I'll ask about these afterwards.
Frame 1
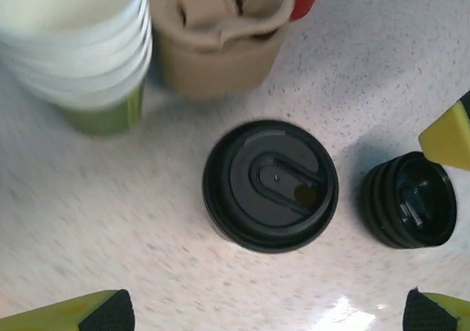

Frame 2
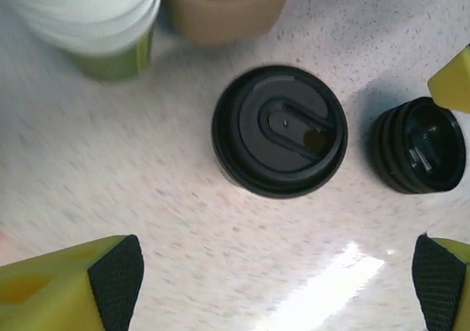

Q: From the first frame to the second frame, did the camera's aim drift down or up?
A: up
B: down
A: B: down
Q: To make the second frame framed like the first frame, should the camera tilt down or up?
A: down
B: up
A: B: up
